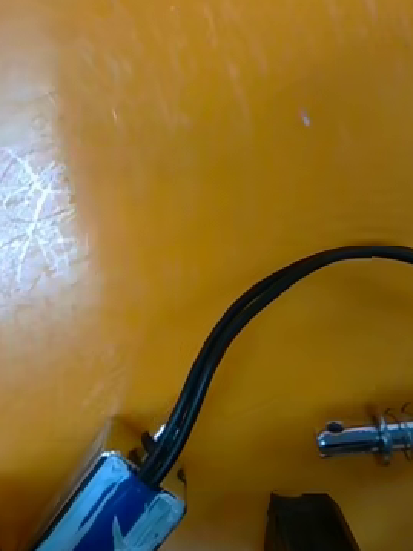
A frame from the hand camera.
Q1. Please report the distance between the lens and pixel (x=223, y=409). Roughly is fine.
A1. about 11 cm

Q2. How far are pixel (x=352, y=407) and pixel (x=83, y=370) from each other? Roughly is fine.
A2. about 5 cm

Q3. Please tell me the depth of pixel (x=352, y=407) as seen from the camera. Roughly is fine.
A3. about 11 cm

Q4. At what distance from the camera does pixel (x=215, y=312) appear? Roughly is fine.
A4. about 10 cm

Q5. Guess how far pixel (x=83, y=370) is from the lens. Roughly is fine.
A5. about 10 cm

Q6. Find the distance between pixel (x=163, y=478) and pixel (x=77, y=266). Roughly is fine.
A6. about 4 cm

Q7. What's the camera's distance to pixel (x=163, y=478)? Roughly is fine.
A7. about 10 cm

